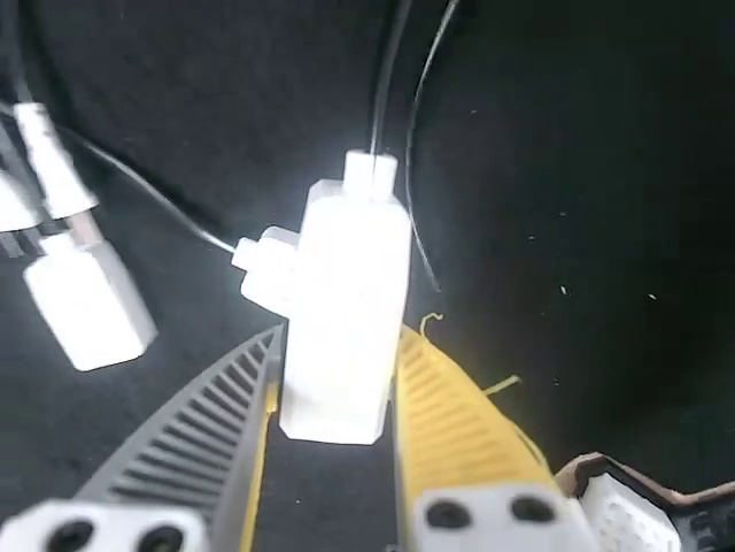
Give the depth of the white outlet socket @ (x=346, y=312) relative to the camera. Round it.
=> 5 inches
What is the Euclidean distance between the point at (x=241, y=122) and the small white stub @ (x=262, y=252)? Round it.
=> 2 inches
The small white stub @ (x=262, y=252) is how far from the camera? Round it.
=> 7 inches
